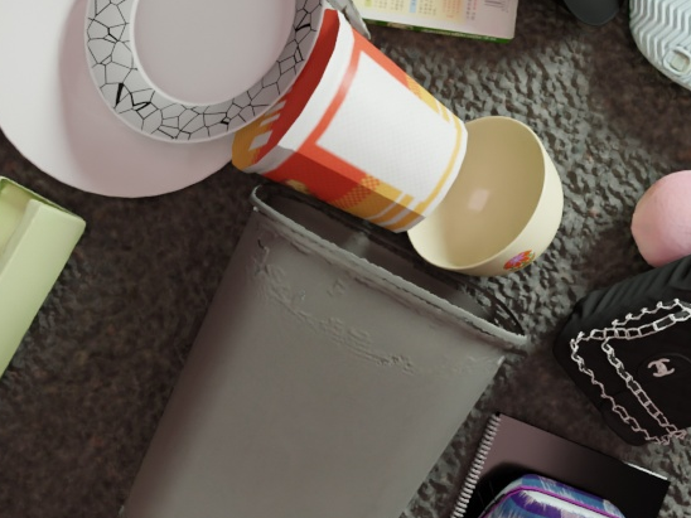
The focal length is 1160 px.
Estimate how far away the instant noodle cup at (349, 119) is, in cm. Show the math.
Edge pixels: (288, 91), (441, 201)
Physical size ≈ 13.0 cm
Size in pixels = √((441 - 288)² + (201 - 91)²) = 188 px
Depth = focal length × physical size / size in pixels = 1160 × 13.0 / 188 = 80.2 cm
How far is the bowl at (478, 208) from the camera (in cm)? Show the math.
Edge pixels: (525, 124), (447, 270)
Physical size ≈ 12.0 cm
Size in pixels = √((525 - 447)² + (270 - 124)²) = 166 px
Depth = focal length × physical size / size in pixels = 1160 × 12.0 / 166 = 83.9 cm
